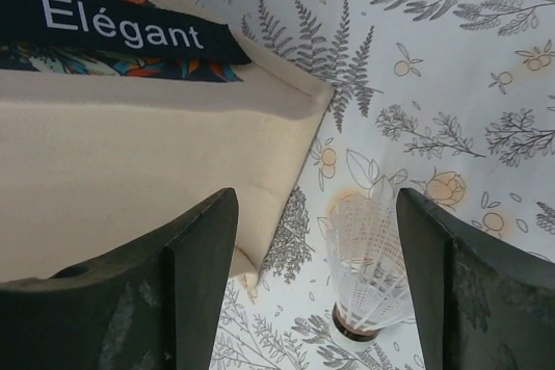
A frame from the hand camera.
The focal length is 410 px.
gripper advance to level with the white shuttlecock at pixel (364, 253) (millimeters)	18
fingers to the beige tote at pixel (94, 161) forward along the tool axis (millimeters)	23
the beige tote at pixel (94, 161) left-right relation to gripper	left
